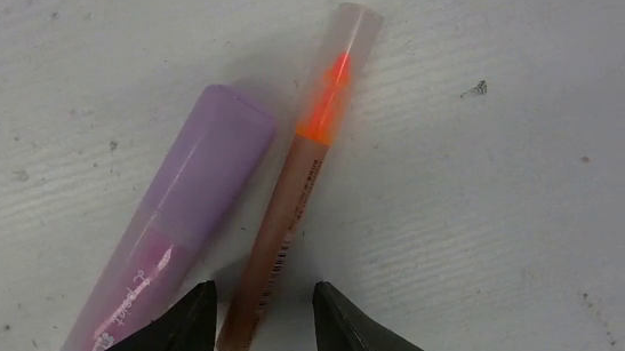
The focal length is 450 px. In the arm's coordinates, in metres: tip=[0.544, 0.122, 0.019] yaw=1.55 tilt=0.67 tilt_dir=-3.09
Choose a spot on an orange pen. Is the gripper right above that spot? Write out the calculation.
Orange pen: at (354, 29)
Where the gripper would land: (264, 273)
Error right in the image ≈ 0.027 m
Error up in the image ≈ 0.076 m
Image right, in the arm's axes = (cos(yaw), sin(yaw)) = (cos(1.55), sin(1.55)) = (0.021, 1.000)
Image up, in the arm's axes = (-sin(yaw), cos(yaw)) = (-1.000, 0.021)
Move = error right * image right + error up * image up = 0.027 * (0.021, 1.000) + 0.076 * (-1.000, 0.021) = (-0.075, 0.029) m
New position = tip + move = (0.544, 0.122) + (-0.075, 0.029) = (0.469, 0.151) m
Distance to move = sqrt((-0.075)^2 + 0.029^2) = 0.080 m
Lined up (within 0.02 m)? 0.080 >= 0.02, so no
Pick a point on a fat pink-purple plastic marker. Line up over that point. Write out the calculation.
Fat pink-purple plastic marker: at (225, 137)
Where the gripper would land: (264, 273)
Error right in the image ≈ -0.010 m
Error up in the image ≈ 0.045 m
Image right, in the arm's axes = (cos(yaw), sin(yaw)) = (cos(1.55), sin(1.55)) = (0.021, 1.000)
Image up, in the arm's axes = (-sin(yaw), cos(yaw)) = (-1.000, 0.021)
Move = error right * image right + error up * image up = -0.010 * (0.021, 1.000) + 0.045 * (-1.000, 0.021) = (-0.045, -0.009) m
New position = tip + move = (0.544, 0.122) + (-0.045, -0.009) = (0.499, 0.113) m
Distance to move = sqrt((-0.045)^2 + (-0.009)^2) = 0.046 m
Lined up before moving (within 0.02 m)? 0.046 >= 0.02, so no
